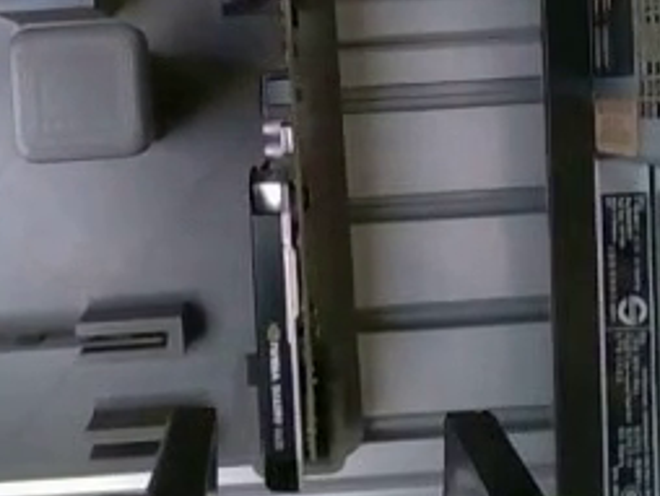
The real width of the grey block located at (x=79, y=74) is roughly 1.1 inches.
